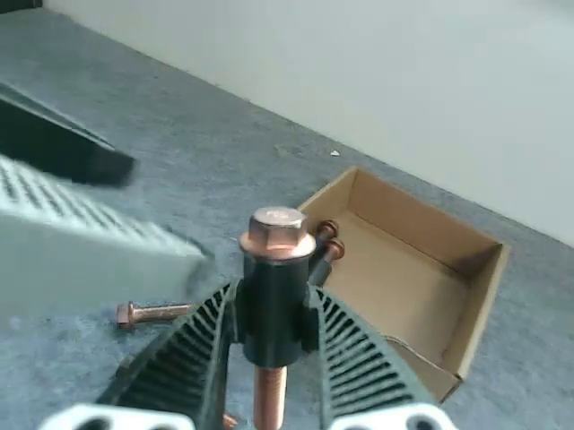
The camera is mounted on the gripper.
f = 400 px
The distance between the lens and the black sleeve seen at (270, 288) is 4 inches.
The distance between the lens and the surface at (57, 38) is 24 inches.
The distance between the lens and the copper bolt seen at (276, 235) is 4 inches.
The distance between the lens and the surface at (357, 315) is 4 inches.
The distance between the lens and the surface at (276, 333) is 5 inches.
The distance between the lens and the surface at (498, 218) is 19 inches.
